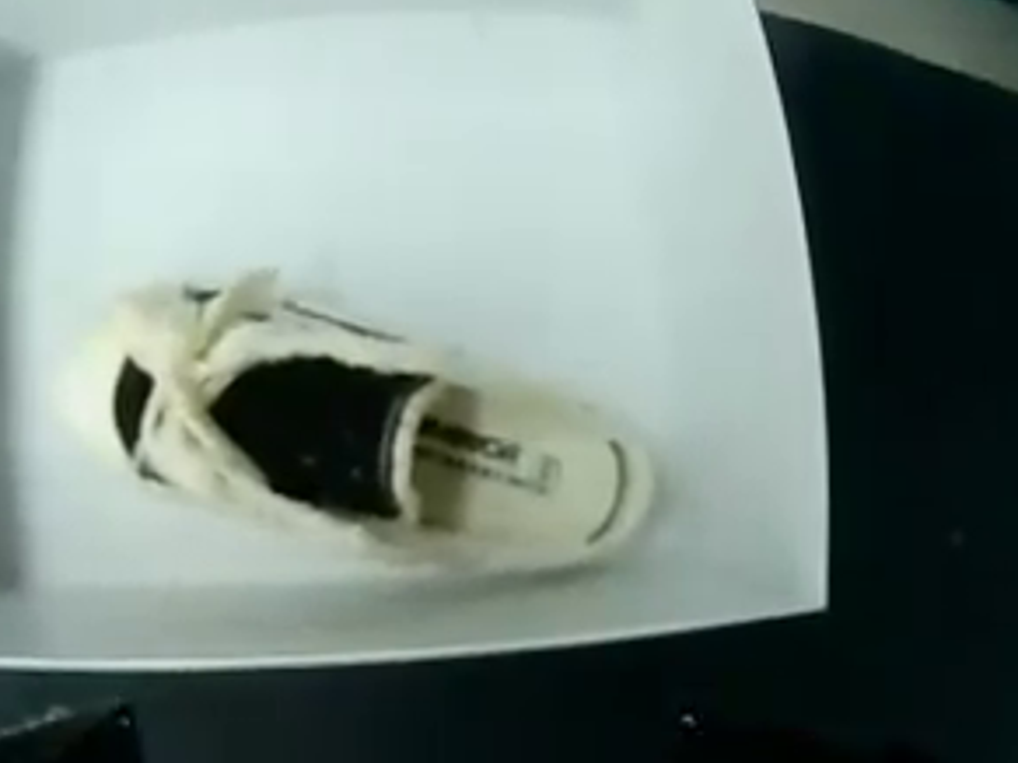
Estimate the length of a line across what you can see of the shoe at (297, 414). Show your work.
True span ≈ 23.8 cm
Opposite edges: (100, 333), (617, 546)
Span in the image = √((617 − 100)² + (546 − 333)²) = 559 px
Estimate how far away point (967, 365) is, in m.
0.348
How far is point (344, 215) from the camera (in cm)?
34.2
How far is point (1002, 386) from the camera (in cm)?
34.9
